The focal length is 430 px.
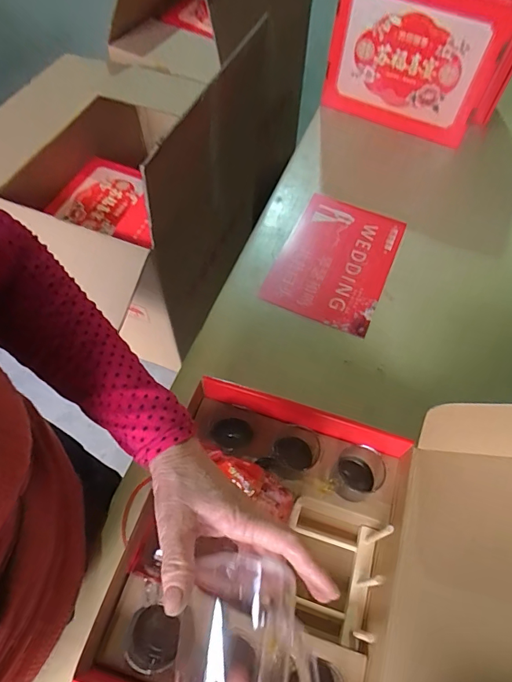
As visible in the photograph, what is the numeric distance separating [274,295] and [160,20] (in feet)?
3.991

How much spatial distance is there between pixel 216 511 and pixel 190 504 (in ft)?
0.065

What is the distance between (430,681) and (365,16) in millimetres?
1122

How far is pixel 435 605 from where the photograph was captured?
41.7 centimetres

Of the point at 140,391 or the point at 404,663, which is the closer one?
the point at 140,391

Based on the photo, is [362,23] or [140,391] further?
[362,23]

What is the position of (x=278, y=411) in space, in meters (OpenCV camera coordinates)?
(0.030, 0.093, 0.557)

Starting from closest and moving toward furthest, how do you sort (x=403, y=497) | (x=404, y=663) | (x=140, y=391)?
(x=140, y=391) < (x=404, y=663) < (x=403, y=497)

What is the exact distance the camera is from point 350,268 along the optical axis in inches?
31.39

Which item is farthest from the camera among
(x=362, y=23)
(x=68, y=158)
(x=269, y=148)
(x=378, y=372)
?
(x=269, y=148)

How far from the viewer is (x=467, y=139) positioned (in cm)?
94.2

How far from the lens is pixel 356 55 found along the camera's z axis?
0.920 meters

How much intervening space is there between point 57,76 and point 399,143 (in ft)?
3.114

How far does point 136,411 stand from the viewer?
1.111 feet

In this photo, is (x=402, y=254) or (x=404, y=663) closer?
(x=404, y=663)

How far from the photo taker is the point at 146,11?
4.829 feet

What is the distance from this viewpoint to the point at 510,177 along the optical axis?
910 millimetres

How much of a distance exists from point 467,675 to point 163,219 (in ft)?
4.445

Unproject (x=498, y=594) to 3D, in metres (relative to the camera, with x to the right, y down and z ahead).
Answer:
(0.231, 0.243, 0.397)

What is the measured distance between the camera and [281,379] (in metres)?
0.781

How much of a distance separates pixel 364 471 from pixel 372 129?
80.4cm

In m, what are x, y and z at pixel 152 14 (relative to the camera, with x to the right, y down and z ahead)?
(-0.336, -1.052, 1.480)

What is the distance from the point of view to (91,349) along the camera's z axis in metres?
0.354
